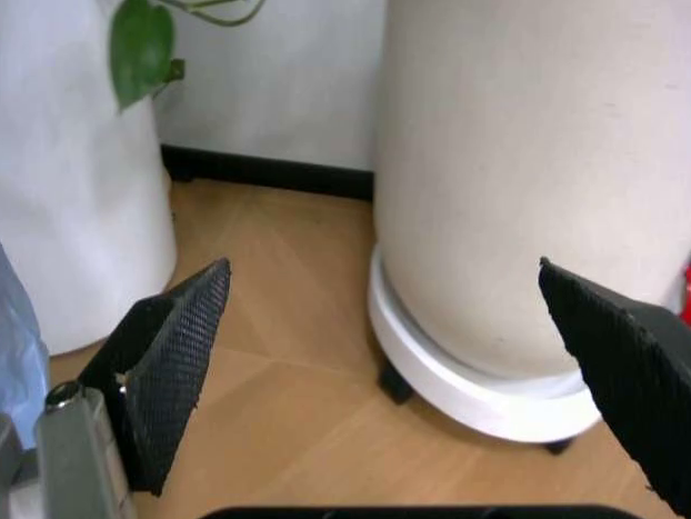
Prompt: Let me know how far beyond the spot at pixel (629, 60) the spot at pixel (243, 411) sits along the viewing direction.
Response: I'd say 0.280 metres.

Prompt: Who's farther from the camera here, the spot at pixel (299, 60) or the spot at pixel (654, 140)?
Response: The spot at pixel (299, 60) is further.

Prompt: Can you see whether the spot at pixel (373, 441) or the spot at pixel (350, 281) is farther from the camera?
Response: That would be the spot at pixel (350, 281).

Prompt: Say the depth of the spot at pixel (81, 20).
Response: Depth: 0.424 metres.

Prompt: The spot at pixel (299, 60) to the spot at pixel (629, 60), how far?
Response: Estimated: 0.687 metres.

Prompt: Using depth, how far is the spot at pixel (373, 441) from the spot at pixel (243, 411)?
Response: About 0.199 metres.

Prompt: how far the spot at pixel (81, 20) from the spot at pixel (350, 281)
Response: It's about 0.514 metres.

